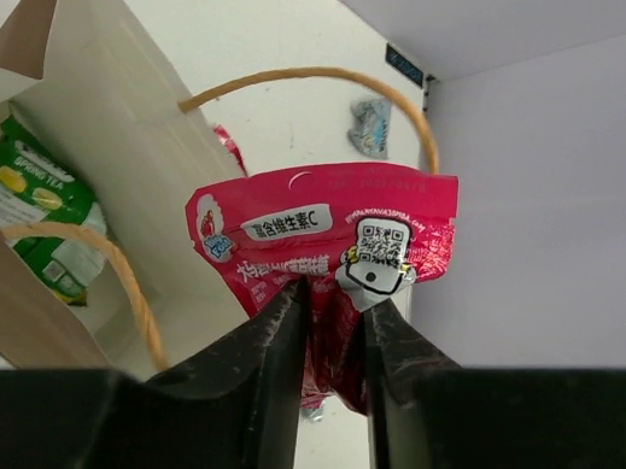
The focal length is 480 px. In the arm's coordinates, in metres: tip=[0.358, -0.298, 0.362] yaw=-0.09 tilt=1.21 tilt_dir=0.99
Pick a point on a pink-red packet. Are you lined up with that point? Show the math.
Pink-red packet: at (363, 229)
Going straight down, the gripper lands at: (5, 285)
Gap right in the image ≈ -0.015 m, ignoring height (the point only appears right of the landing spot because of the viewpoint)
Gap up in the image ≈ 0.018 m
Image right, in the arm's axes = (cos(yaw), sin(yaw)) = (cos(-0.09), sin(-0.09)) = (0.996, -0.090)
Image up, in the arm's axes = (-sin(yaw), cos(yaw)) = (0.090, 0.996)
Move = gap right × image right + gap up × image up = -0.015 × (0.996, -0.090) + 0.018 × (0.090, 0.996) = (-0.013, 0.019) m
New position = tip + move = (0.358, -0.298) + (-0.013, 0.019) = (0.345, -0.279) m
Length of the move = √((-0.013)² + 0.019²) = 0.023 m
Lined up (within 0.02 m)? 0.023 ≥ 0.02, so no
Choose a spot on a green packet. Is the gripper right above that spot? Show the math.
Green packet: at (25, 187)
Going straight down, the gripper lands at: (5, 285)
Gap right in the image ≈ -0.014 m, ignoring height (the point only appears right of the landing spot because of the viewpoint)
Gap up in the image ≈ 0.065 m
Image right, in the arm's axes = (cos(yaw), sin(yaw)) = (cos(-0.09), sin(-0.09)) = (0.996, -0.090)
Image up, in the arm's axes = (-sin(yaw), cos(yaw)) = (0.090, 0.996)
Move = gap right × image right + gap up × image up = -0.014 × (0.996, -0.090) + 0.065 × (0.090, 0.996) = (-0.008, 0.066) m
New position = tip + move = (0.358, -0.298) + (-0.008, 0.066) = (0.350, -0.232) m
Length of the move = √((-0.008)² + 0.066²) = 0.066 m
Lined up (within 0.02 m)? 0.066 ≥ 0.02, so no
